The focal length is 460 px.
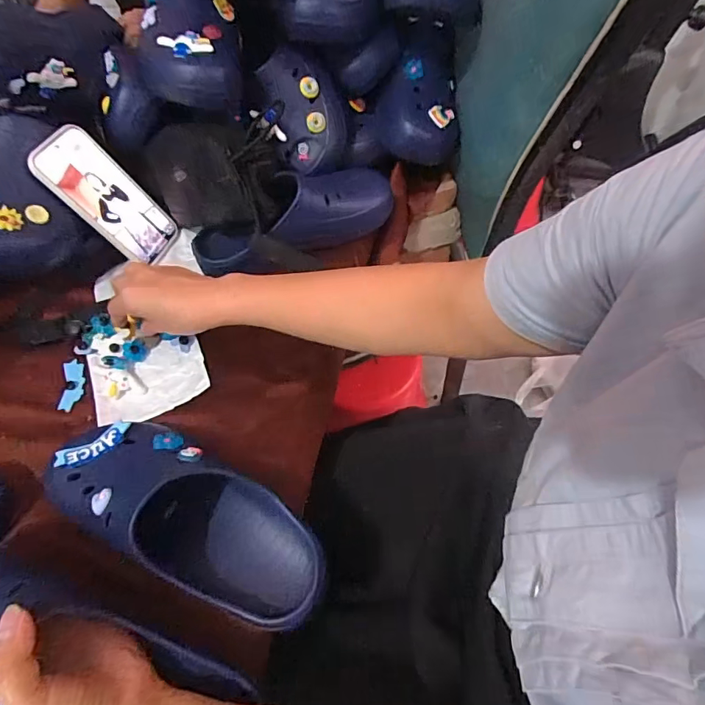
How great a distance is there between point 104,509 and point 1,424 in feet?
0.69

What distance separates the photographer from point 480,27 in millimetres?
566

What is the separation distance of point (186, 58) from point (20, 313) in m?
0.34

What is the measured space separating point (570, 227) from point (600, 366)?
8.5cm

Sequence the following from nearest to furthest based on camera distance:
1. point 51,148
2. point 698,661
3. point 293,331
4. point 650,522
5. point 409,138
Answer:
point 698,661
point 650,522
point 293,331
point 51,148
point 409,138

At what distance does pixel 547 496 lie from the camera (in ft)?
0.91

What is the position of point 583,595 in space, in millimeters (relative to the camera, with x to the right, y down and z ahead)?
(116, 122, 232)

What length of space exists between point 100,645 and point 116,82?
584mm

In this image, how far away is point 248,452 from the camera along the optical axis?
1.484 feet

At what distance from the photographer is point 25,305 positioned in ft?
1.79

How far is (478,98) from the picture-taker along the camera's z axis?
1.951ft

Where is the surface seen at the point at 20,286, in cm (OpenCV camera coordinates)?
(-38.6, -7.7, 53.9)

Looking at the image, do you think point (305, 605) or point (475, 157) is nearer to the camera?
point (305, 605)

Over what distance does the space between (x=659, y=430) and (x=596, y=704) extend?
4.79 inches

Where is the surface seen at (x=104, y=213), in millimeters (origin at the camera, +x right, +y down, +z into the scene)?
(-296, -166, 552)

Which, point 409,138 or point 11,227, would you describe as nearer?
point 11,227

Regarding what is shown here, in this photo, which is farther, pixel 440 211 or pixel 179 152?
pixel 440 211

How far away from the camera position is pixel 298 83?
590 mm

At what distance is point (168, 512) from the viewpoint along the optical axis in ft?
1.33

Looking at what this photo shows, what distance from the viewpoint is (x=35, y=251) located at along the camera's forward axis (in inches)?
19.81

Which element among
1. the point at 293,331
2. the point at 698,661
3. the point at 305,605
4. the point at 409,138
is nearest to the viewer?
the point at 698,661

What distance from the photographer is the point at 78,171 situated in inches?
20.93

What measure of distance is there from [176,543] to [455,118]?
1.999 feet
